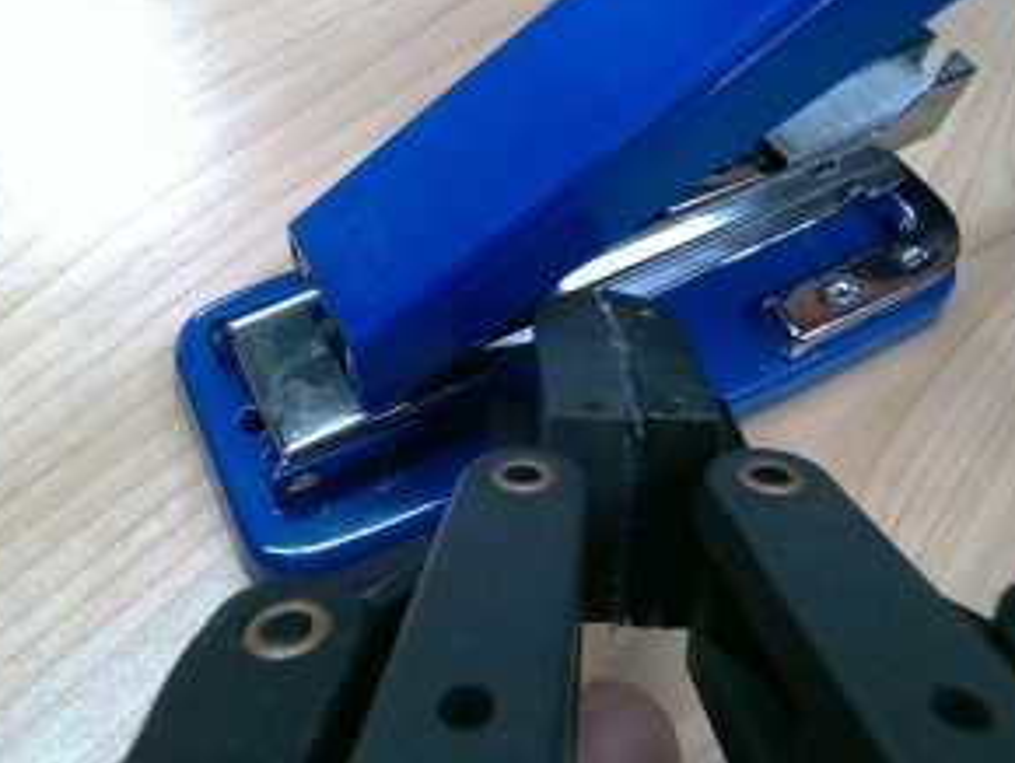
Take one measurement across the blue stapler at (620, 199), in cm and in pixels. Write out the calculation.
Physical size ≈ 13.3 cm
Edge pixels: (178, 366), (971, 67)
Size in pixels = √((971 − 178)² + (366 − 67)²) = 847 px
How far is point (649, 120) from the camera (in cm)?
8.1
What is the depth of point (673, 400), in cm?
7.0
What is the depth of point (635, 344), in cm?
8.2
